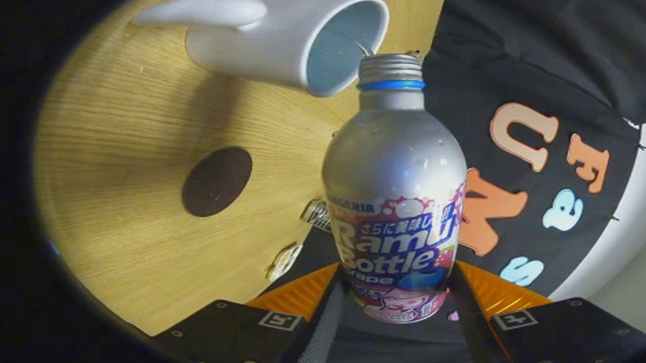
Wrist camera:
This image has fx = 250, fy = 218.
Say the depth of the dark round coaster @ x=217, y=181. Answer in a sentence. The depth is 243 millimetres.
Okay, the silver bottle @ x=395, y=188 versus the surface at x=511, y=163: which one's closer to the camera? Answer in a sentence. That's the silver bottle @ x=395, y=188.
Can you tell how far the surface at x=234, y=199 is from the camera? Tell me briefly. Somewhere near 288 millimetres.
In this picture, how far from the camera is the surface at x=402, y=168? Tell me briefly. Approximately 80 millimetres.
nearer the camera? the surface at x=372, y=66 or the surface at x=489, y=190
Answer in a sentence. The surface at x=372, y=66 is nearer.
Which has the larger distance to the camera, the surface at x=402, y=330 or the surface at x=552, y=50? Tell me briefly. The surface at x=402, y=330.
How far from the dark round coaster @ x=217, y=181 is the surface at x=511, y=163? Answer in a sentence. They're about 769 millimetres apart.
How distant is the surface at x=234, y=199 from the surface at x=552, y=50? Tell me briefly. ~878 millimetres
